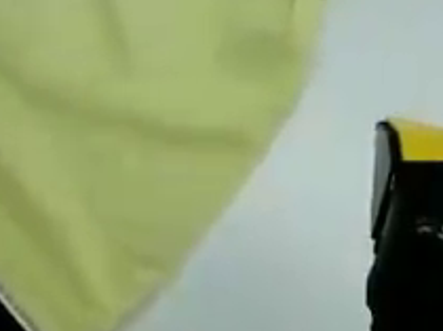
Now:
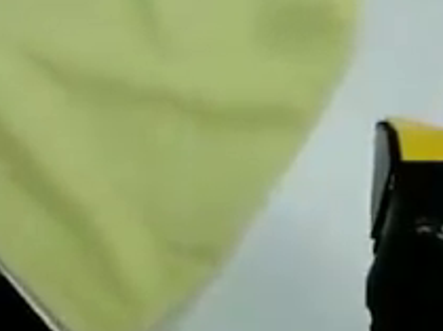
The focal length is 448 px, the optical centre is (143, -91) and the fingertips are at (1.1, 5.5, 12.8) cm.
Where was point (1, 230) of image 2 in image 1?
out of view
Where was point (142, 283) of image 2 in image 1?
[103, 290]
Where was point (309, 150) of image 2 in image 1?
[260, 173]
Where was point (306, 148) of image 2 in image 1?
[258, 171]
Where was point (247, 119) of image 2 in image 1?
[205, 141]
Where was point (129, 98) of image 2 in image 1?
[96, 118]
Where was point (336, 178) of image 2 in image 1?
[290, 197]
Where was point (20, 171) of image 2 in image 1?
out of view
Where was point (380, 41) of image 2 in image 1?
[338, 67]
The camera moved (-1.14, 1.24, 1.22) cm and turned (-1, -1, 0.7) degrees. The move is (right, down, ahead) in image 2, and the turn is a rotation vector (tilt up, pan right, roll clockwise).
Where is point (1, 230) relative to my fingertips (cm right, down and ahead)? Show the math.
Same point in image 1: out of view, so can't triangulate
Depth ≈ 13.5 cm
Right of the camera ≈ -5.6 cm
Down from the camera ≈ 12.6 cm
From the fingertips = (right, down, depth) - fingertips = (-5.6, 12.6, 13.5) - (1.1, 5.5, 12.8) = (-6.7, 7.1, 0.7) cm
Is that point where the fingertips would close? no
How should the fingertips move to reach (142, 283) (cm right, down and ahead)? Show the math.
Same point in image 1: (103, 290)
Lens distortion: too large to triangulate
Depth ≈ 11.4 cm
Right of the camera ≈ -0.1 cm
Down from the camera ≈ 12.9 cm
From the fingertips = (right, down, depth) - fingertips = (-0.1, 12.9, 11.4) - (1.1, 5.5, 12.8) = (-1.2, 7.4, -1.4) cm
Is that point where the fingertips would close? no
